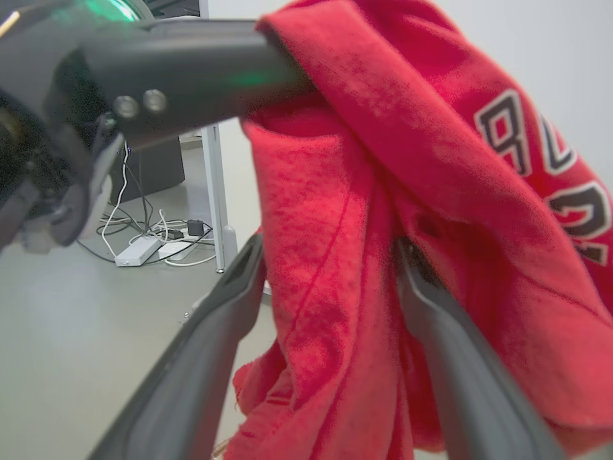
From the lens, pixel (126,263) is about 1169 mm away.
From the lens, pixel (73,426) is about 615 mm away.
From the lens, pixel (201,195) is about 1894 mm away.
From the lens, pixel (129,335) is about 846 mm away.
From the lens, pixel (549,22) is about 396 mm away.
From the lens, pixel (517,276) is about 76 mm away.
